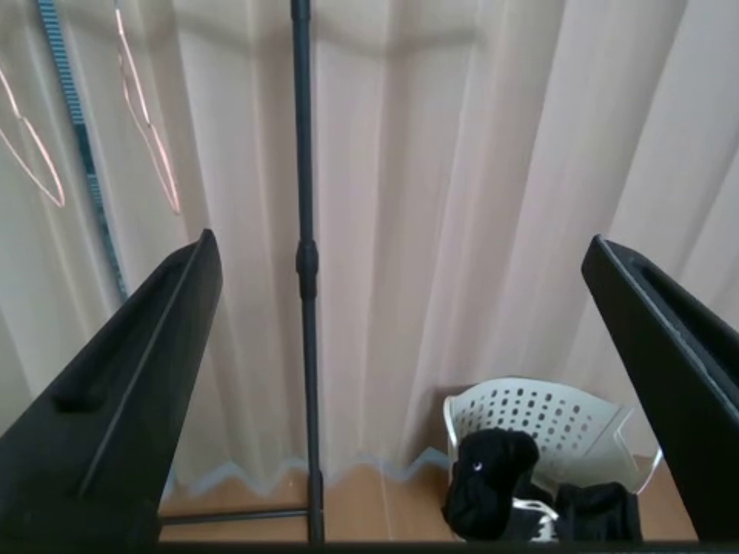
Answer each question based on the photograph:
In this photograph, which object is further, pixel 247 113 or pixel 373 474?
pixel 373 474

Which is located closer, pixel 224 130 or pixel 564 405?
pixel 224 130

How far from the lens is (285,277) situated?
103.9 centimetres

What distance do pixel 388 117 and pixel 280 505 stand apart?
3.285ft

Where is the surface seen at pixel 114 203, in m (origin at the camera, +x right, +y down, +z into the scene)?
(-0.430, -0.124, 0.841)

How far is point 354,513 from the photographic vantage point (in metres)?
1.288

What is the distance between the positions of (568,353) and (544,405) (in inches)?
6.84

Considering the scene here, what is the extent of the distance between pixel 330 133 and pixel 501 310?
0.543 m

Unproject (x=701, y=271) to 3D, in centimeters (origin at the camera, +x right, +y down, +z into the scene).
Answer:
(70.7, -1.2, 106.9)

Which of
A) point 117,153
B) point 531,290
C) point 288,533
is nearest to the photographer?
point 117,153

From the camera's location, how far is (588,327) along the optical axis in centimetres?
114.2

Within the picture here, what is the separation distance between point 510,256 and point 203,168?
23.60 inches

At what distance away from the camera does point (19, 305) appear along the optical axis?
0.950 meters

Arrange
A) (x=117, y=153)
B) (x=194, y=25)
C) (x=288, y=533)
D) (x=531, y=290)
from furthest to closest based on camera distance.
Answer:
(x=288, y=533) > (x=531, y=290) > (x=117, y=153) > (x=194, y=25)

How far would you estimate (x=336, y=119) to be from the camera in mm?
808

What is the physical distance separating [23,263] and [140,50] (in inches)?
18.76

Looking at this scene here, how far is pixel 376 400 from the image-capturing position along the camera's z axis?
1.283m

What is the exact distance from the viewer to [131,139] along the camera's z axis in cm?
80.6

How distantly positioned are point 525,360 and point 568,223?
0.397 metres

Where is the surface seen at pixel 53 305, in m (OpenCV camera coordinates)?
(-0.636, 0.057, 0.998)

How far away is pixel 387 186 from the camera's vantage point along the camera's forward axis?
0.944 metres

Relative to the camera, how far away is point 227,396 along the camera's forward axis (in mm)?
1173

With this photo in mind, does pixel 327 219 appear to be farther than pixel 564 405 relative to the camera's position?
No
